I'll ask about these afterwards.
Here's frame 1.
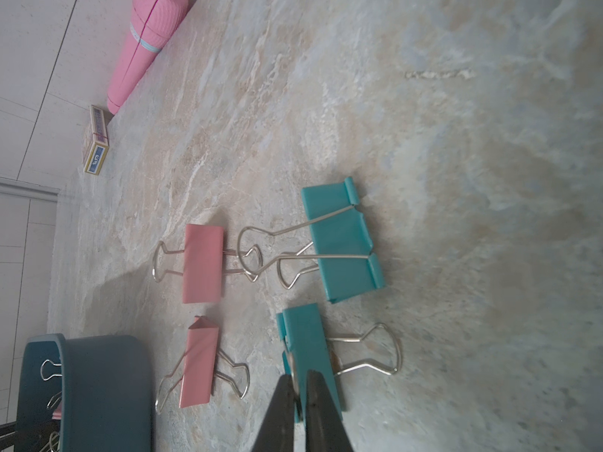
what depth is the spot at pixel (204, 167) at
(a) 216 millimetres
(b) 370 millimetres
a
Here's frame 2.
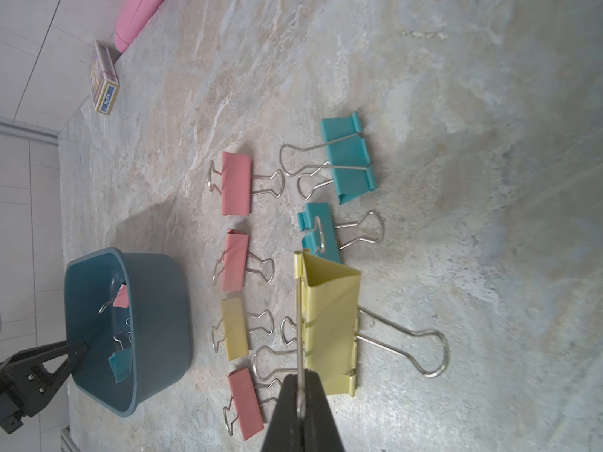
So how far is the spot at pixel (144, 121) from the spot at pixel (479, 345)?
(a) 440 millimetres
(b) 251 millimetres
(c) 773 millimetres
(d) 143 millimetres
a
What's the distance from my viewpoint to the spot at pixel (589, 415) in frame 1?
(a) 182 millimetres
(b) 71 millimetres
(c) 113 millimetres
b
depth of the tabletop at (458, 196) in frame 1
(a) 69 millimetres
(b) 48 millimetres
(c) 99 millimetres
c
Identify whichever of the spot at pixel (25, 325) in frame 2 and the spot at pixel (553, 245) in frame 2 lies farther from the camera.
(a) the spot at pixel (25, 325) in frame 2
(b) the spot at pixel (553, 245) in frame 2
a
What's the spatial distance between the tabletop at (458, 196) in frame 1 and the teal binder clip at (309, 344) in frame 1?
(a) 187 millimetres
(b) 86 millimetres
b
